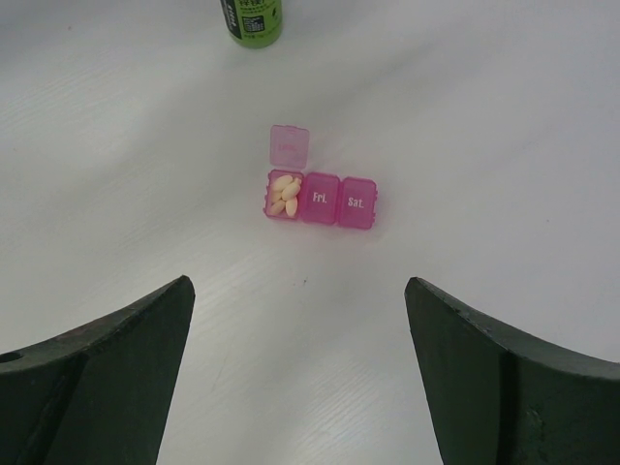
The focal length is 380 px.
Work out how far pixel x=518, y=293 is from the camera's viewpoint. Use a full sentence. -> From where the picture was taken, pixel x=518, y=293 is about 12.2 inches away.
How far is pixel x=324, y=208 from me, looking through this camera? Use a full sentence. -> The camera depth at pixel x=324, y=208 is 11.6 inches.
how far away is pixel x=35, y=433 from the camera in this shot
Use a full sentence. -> Pixel x=35, y=433 lies at roughly 2.5 inches from the camera.
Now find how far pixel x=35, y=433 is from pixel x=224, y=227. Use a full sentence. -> The distance separating pixel x=224, y=227 and pixel x=35, y=433 is roughly 10.0 inches.
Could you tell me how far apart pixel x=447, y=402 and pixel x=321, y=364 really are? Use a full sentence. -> The segment joining pixel x=447, y=402 and pixel x=321, y=364 has a length of 7.9 inches.
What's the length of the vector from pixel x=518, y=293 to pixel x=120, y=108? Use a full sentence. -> The Euclidean distance from pixel x=518, y=293 to pixel x=120, y=108 measures 14.6 inches.
